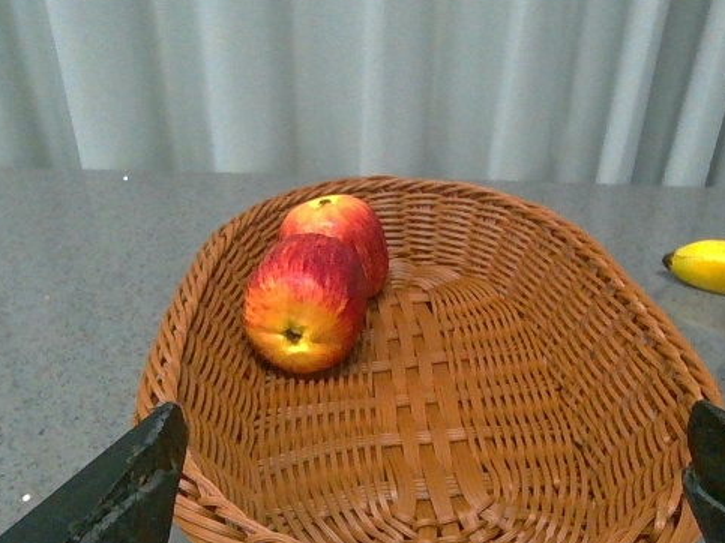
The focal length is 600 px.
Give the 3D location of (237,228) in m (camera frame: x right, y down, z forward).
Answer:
(-0.077, -0.026, 0.373)

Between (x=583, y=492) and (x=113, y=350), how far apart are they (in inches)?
10.93

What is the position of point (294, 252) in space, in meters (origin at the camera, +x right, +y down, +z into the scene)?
(-0.035, -0.010, 0.314)

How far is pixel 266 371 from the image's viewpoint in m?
0.326

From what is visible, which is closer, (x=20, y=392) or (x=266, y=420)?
(x=266, y=420)

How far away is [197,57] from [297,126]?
125 mm

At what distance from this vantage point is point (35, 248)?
0.497m

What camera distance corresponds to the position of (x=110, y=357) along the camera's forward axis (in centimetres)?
36.2

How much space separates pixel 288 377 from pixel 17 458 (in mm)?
137

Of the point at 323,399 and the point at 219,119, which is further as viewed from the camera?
the point at 219,119

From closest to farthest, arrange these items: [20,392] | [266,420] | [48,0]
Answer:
1. [266,420]
2. [20,392]
3. [48,0]

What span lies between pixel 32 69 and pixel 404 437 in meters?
0.614

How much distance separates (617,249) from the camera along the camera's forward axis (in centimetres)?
50.6

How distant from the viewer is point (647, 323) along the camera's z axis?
0.281 metres

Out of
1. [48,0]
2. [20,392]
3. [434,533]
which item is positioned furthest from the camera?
[48,0]

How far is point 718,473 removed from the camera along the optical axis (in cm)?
8.7

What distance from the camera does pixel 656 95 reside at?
62.8cm

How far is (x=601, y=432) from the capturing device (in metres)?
0.273

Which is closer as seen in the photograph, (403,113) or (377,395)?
(377,395)

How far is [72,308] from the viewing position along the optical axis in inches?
16.28

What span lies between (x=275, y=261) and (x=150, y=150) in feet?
1.437

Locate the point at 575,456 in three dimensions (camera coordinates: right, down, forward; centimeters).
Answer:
(9.9, 8.6, 27.4)

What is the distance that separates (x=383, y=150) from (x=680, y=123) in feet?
1.041
